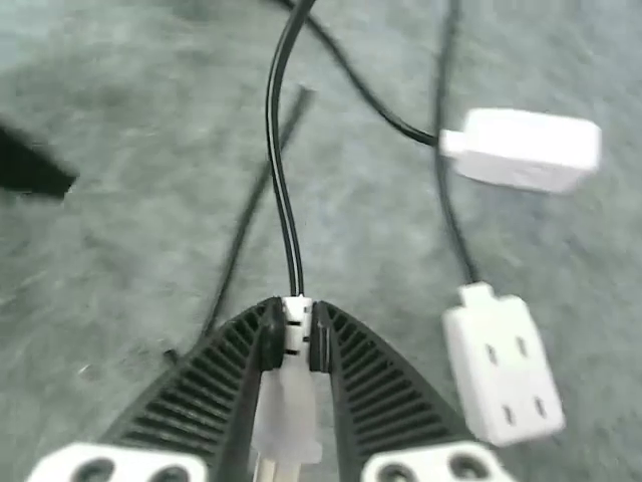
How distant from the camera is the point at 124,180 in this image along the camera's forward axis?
0.188 m

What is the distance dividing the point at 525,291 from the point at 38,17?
241 millimetres

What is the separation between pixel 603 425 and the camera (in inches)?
7.07

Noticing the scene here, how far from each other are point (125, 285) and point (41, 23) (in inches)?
4.88

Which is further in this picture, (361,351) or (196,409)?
(361,351)

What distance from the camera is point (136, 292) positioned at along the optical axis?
17.7cm

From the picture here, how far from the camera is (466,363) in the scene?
0.168 metres

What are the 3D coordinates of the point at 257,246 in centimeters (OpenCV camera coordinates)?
(-2.4, 0.4, 18.7)

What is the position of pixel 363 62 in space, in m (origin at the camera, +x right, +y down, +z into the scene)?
(0.022, -0.080, 0.210)

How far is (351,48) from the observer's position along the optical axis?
21.1 cm

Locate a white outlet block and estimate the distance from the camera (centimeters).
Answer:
(501, 372), 16.5 centimeters

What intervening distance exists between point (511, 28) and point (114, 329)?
0.223 m

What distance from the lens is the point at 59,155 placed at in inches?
7.33

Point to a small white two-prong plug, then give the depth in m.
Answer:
(286, 403), 0.125 m

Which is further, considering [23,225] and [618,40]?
[618,40]

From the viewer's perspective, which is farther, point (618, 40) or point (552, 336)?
point (618, 40)

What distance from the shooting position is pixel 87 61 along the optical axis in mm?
198

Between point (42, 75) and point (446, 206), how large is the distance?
0.181 meters

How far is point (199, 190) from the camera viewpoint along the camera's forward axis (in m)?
0.190
